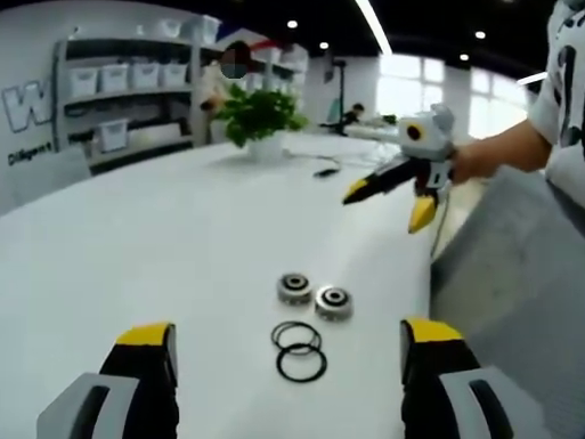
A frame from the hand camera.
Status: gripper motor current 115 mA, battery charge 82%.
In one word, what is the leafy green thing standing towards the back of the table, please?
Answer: Plant
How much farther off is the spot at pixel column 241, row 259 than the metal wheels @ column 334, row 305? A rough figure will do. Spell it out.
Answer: ten centimetres
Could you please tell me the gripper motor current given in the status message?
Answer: It is 115 mA.
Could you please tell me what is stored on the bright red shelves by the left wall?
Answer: The shelves by the left wall are actually grey rather than bright red, and they hold pale bins.
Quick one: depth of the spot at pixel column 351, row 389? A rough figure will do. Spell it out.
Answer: seventeen centimetres
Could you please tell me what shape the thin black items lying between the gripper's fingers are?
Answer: They are thin circular rings.
